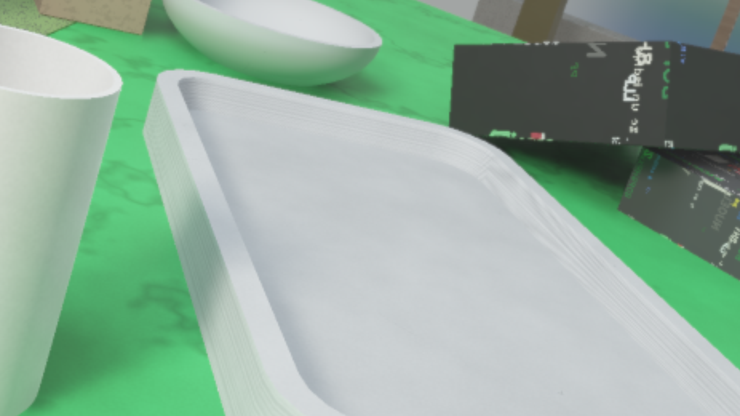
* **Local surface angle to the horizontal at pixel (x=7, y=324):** 90°
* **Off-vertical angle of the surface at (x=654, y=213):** 0°
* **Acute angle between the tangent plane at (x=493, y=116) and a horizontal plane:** 90°
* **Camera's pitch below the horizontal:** 19°
